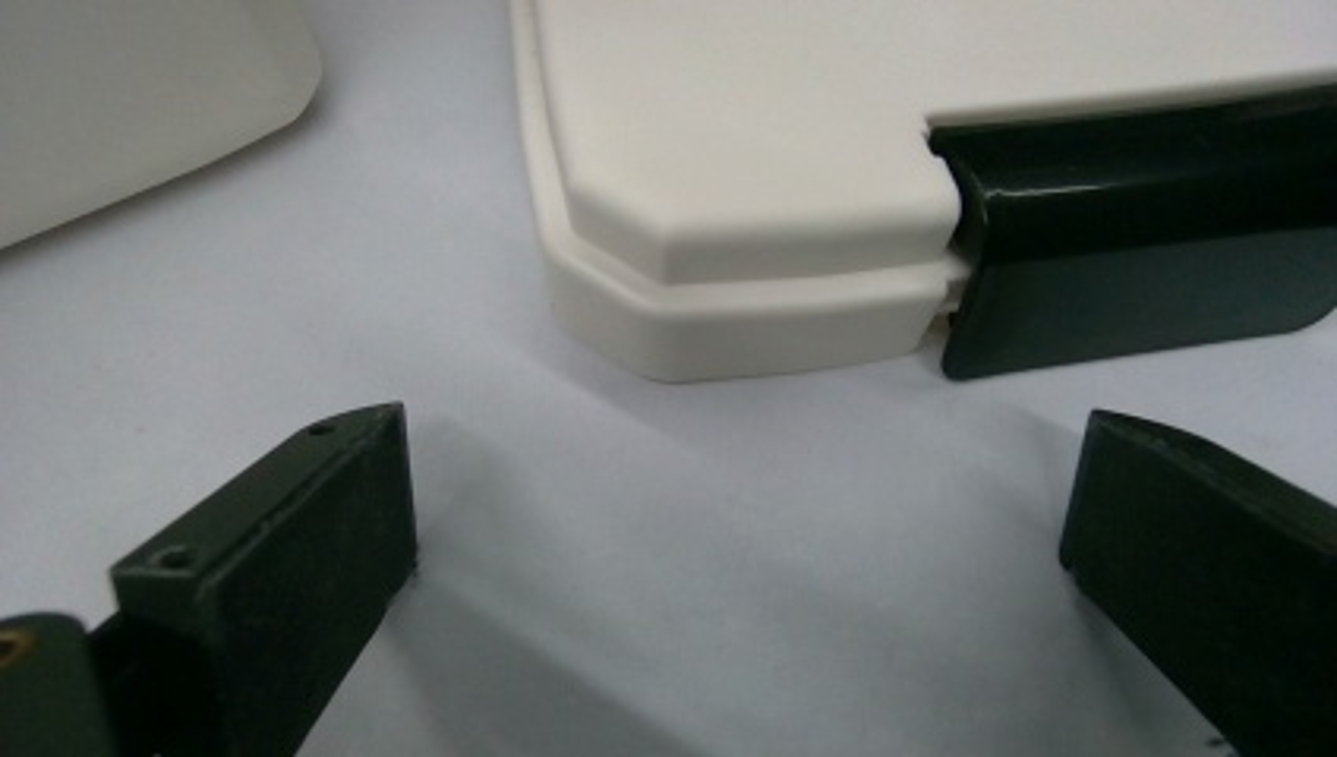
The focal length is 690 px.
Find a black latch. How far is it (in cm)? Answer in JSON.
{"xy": [1136, 222], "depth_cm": 9.4}
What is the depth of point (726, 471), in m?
0.10
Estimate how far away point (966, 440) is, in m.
0.10
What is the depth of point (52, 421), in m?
0.11
